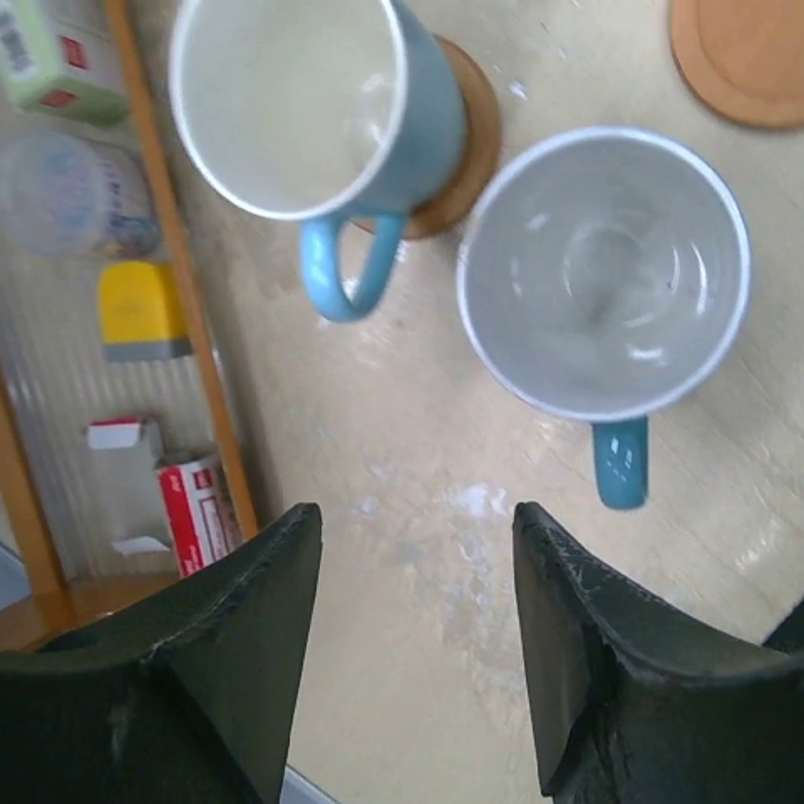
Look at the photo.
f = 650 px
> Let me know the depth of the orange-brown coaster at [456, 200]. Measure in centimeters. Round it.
29 centimeters
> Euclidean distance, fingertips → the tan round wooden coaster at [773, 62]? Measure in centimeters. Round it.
23 centimeters
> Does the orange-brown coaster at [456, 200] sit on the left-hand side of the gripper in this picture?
no
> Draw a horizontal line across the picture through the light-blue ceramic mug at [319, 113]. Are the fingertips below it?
yes
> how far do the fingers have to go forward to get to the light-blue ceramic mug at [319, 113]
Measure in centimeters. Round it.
20 centimeters
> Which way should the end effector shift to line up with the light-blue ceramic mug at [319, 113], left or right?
left
